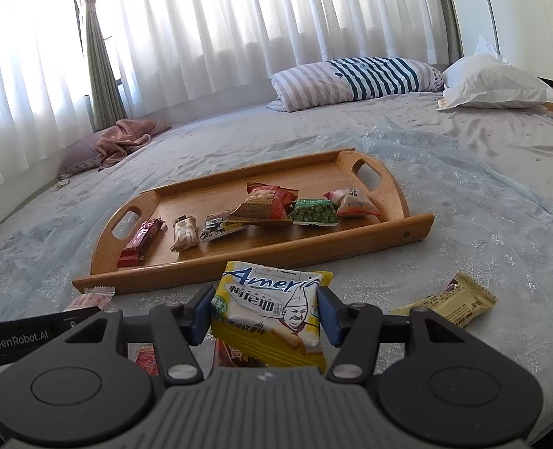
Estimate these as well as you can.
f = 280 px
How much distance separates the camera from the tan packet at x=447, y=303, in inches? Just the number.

6.4

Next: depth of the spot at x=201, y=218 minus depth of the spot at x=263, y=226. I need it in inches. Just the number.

2.6

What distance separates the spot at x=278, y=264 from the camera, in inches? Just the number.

9.7

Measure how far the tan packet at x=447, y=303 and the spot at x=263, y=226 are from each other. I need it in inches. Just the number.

7.7

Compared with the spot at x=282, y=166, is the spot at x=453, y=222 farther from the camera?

No

